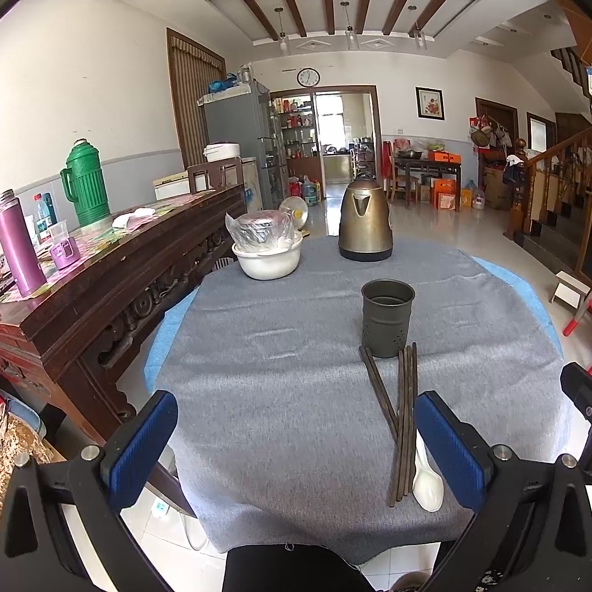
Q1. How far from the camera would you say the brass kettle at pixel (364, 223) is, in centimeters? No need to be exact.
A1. 66

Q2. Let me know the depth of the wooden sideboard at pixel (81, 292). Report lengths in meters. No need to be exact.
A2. 0.37

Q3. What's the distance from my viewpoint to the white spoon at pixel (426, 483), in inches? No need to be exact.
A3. 9

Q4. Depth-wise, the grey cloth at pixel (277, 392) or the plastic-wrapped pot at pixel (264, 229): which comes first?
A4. grey cloth

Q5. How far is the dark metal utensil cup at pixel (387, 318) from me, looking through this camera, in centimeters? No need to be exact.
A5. 37

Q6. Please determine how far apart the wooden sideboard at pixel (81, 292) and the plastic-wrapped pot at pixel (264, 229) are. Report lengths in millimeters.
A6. 411

